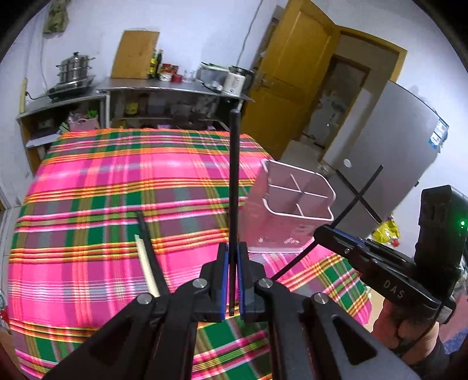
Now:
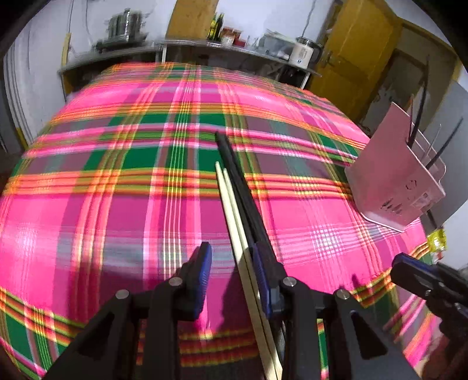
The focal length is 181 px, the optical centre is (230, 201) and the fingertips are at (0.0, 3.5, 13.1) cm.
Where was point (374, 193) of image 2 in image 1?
[250, 234]
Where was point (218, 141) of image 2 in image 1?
[137, 217]
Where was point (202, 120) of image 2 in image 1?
[127, 200]
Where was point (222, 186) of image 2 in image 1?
[139, 250]
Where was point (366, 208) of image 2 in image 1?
[248, 245]
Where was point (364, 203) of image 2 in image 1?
[246, 241]
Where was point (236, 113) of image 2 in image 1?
[149, 189]
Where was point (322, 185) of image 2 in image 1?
[208, 235]
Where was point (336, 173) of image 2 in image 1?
[225, 220]
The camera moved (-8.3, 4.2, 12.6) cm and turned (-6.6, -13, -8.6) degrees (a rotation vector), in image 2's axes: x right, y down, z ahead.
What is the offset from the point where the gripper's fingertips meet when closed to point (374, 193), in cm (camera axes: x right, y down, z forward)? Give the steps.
Match in image 1: (250, 234)
Lens distortion: too large to triangulate
Estimated depth: about 17.2 cm
Right of the camera: about 17.9 cm
Down from the camera: about -1.0 cm
From the fingertips = (right, down, depth) - fingertips = (17.9, -1.0, 17.2) - (0.0, 3.5, 13.1) = (17.9, -4.5, 4.1) cm
Between the fingers? no
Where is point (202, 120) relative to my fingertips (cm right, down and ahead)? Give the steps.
Match in image 1: (127, 200)
Lens distortion: too large to triangulate
Estimated depth: about 21.2 cm
Right of the camera: about -3.7 cm
Down from the camera: about -10.2 cm
From the fingertips = (right, down, depth) - fingertips = (-3.7, -10.2, 21.2) - (0.0, 3.5, 13.1) = (-3.7, -13.7, 8.1) cm
Between the fingers? no
